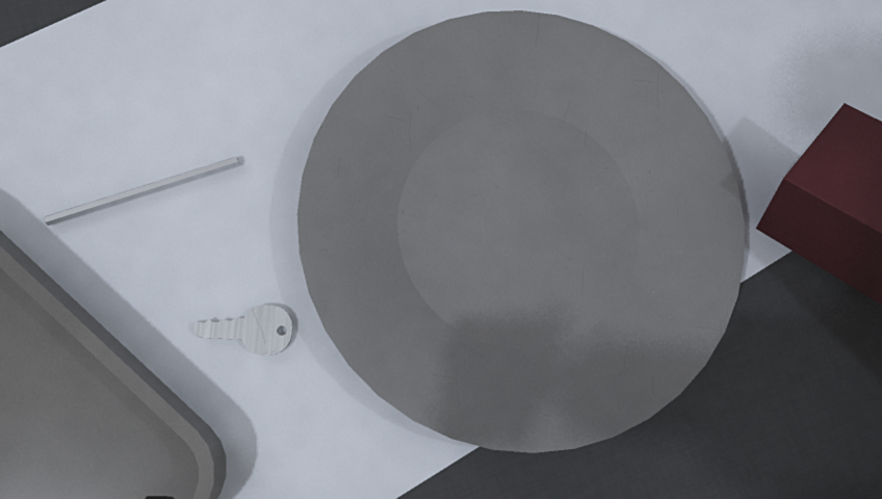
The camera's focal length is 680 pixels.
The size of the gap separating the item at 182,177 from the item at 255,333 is 5.8 cm.
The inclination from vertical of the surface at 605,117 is 67°.
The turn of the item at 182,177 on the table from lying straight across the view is 20°.
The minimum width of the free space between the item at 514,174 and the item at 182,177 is 3.3 cm.
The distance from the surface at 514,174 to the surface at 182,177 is 14.2 cm.
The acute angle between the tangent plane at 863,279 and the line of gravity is 0°.
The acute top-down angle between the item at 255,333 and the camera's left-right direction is 3°.
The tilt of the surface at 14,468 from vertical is 90°.
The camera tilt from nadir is 12°.
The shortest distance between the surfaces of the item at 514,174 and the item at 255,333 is 1.8 cm.
